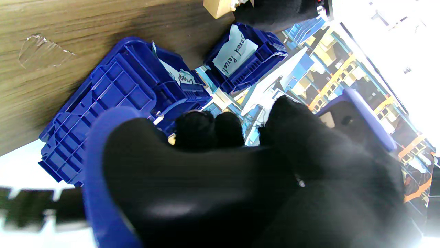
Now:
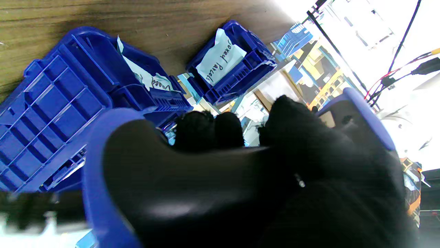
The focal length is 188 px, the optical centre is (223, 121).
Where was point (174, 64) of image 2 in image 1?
[194, 59]
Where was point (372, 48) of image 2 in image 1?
[393, 28]
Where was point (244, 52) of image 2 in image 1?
[256, 46]
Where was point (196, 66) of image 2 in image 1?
[213, 60]
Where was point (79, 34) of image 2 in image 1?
[126, 43]
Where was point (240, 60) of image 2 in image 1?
[253, 53]
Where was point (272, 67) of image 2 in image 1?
[283, 57]
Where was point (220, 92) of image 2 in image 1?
[235, 82]
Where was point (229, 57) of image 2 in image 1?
[242, 50]
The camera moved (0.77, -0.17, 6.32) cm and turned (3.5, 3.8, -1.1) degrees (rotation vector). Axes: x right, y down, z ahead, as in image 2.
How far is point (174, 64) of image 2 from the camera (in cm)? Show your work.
Same point in image 1: (194, 59)
Lens distortion: small
Corrected for the turn = (194, 59) rotated by (-3.5, -3.8, 1.1) degrees = (183, 70)
Shift in x = 183 − 174 = 9 px, too small to triangulate
Depth by eye ≈ 50.0 cm
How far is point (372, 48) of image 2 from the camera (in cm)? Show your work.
Same point in image 1: (393, 28)
Lens distortion: small
Corrected for the turn = (393, 28) rotated by (-3.5, -3.8, 1.1) degrees = (369, 49)
Shift in x = 369 − 372 = -3 px, too small to triangulate
Depth by eye ≈ 276.0 cm
